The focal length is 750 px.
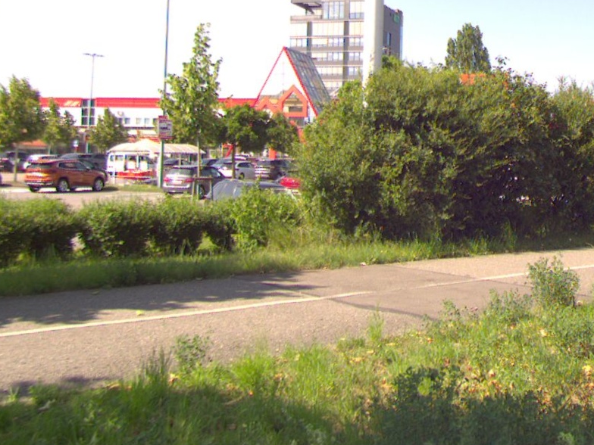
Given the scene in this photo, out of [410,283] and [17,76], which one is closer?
[410,283]

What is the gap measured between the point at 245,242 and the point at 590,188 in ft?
24.0

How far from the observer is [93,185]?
42.1 meters

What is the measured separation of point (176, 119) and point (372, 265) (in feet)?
31.5

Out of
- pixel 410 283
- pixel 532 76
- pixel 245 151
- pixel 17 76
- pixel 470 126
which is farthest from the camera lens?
pixel 17 76

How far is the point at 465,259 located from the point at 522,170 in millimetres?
3077

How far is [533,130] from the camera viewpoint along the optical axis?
46.4 ft

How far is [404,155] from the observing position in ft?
39.4

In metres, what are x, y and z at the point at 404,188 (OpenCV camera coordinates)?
(1.74, -0.53, 11.96)

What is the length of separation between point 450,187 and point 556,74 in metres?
5.41

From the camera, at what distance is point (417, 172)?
12.2 metres

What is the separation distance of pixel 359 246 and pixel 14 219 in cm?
638

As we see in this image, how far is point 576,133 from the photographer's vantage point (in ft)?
47.6

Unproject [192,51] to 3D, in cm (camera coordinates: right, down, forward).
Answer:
(-250, -406, 1888)

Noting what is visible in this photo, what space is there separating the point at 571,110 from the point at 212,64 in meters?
9.00

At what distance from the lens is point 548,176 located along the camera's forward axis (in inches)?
537

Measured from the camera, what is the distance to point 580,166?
48.5ft

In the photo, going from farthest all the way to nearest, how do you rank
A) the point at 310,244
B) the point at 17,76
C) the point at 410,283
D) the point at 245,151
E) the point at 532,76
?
1. the point at 17,76
2. the point at 245,151
3. the point at 532,76
4. the point at 310,244
5. the point at 410,283

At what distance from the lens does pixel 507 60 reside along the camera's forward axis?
561 inches

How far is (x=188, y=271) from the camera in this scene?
9.69 m

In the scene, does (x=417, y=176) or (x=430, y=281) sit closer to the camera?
(x=430, y=281)

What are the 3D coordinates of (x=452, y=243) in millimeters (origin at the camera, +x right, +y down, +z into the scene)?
(2534, 341, 12079)

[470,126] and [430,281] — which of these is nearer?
[430,281]
